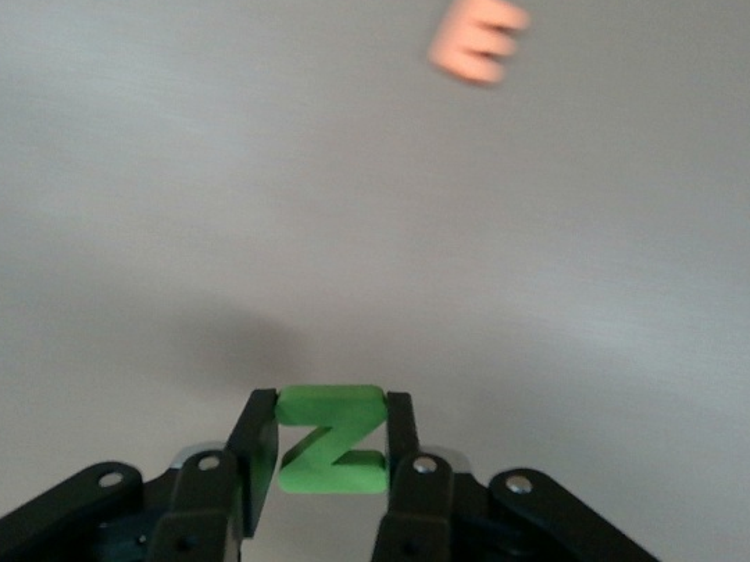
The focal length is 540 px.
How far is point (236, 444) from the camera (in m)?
0.129
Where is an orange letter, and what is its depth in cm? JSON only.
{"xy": [472, 38], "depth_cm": 21.0}
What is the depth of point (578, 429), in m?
0.217
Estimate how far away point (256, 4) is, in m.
0.205
